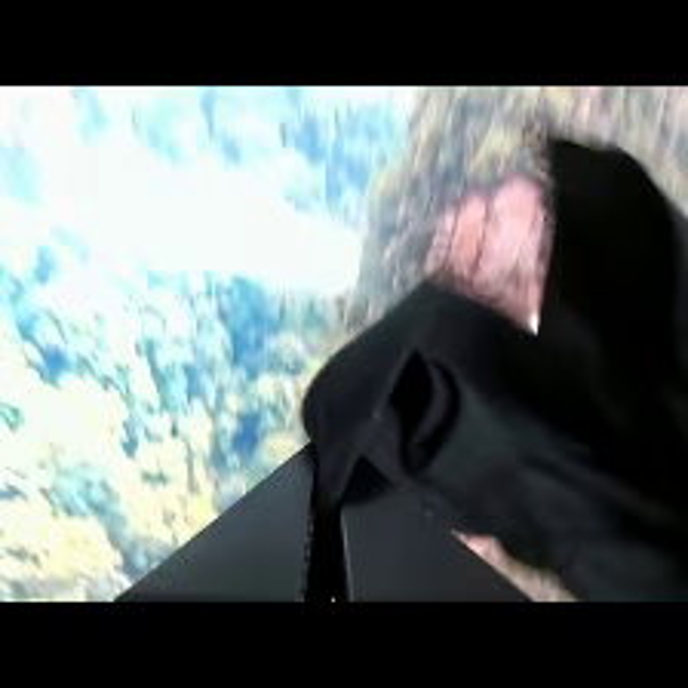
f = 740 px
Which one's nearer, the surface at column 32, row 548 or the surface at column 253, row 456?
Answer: the surface at column 32, row 548
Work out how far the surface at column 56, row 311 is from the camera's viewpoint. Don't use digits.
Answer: thirty-three centimetres
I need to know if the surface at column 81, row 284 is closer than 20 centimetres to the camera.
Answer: no
